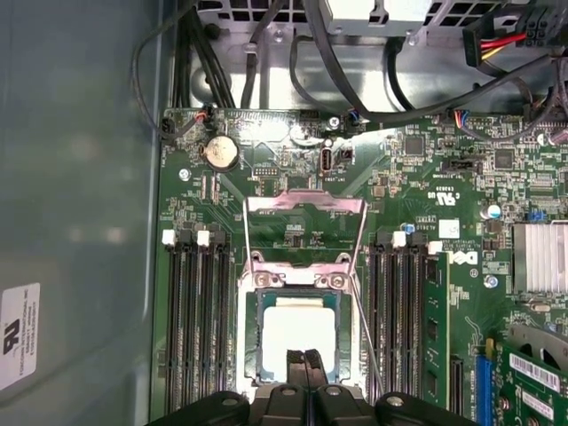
depth reading for the point at 161,298: 218 millimetres
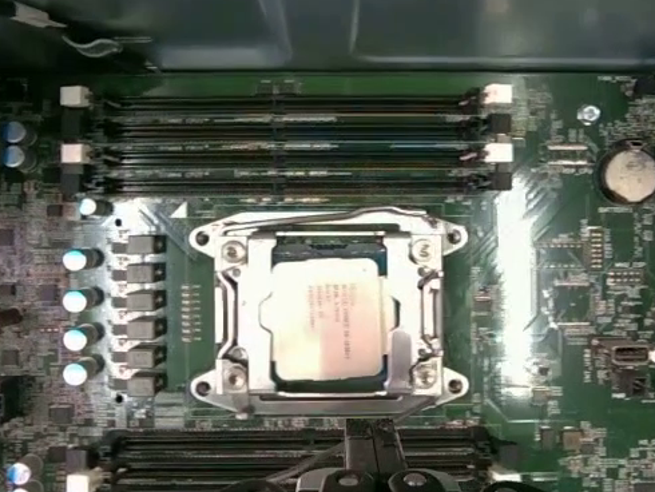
depth reading for the point at 269,171: 197 millimetres
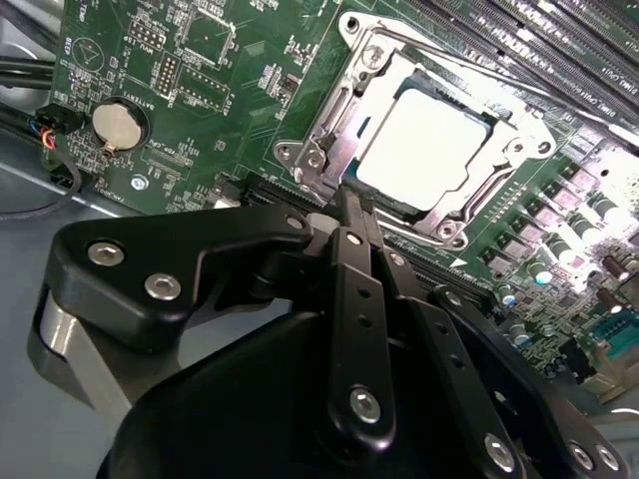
depth reading for the point at 349,457: 61 millimetres
